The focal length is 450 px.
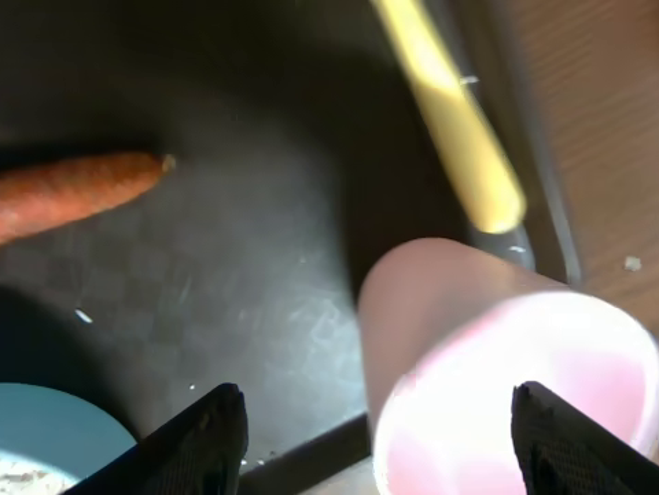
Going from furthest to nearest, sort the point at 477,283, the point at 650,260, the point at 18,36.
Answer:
1. the point at 650,260
2. the point at 18,36
3. the point at 477,283

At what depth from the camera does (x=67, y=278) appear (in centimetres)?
16.9

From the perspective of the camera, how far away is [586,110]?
17.2 centimetres

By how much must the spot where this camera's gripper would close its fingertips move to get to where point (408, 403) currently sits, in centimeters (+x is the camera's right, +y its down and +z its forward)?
(0.8, 0.0, 0.2)

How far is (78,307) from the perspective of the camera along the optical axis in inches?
6.78

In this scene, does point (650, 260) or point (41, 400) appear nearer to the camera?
point (41, 400)

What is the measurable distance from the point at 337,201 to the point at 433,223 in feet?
0.131

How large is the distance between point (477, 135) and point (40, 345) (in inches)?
7.07

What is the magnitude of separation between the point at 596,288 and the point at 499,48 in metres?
0.117

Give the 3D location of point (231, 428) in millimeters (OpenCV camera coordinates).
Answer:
(-20, 37, 94)

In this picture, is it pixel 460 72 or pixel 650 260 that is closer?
pixel 460 72

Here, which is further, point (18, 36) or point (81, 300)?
point (81, 300)

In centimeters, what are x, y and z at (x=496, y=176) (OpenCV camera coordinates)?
(6.5, -2.7, 16.8)

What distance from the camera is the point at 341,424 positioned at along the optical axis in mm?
201

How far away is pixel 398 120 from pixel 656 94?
0.113 metres

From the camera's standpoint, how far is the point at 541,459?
0.071 metres

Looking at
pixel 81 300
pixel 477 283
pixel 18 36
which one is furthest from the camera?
pixel 81 300

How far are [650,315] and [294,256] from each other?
17.7 centimetres

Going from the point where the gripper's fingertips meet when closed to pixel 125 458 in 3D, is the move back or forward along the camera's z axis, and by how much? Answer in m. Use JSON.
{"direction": "back", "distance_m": 0.027}

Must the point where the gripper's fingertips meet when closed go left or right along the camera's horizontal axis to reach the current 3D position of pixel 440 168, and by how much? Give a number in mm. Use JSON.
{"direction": "right", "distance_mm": 34}

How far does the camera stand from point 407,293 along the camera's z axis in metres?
0.133

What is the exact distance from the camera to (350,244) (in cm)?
17.6

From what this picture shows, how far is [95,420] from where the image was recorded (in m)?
0.172

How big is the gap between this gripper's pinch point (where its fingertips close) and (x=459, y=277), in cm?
4.9

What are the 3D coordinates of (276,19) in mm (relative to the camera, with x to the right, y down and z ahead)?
(-17, -76, 151)

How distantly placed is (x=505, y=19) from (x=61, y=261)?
182 mm

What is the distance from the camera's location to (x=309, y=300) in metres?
0.181
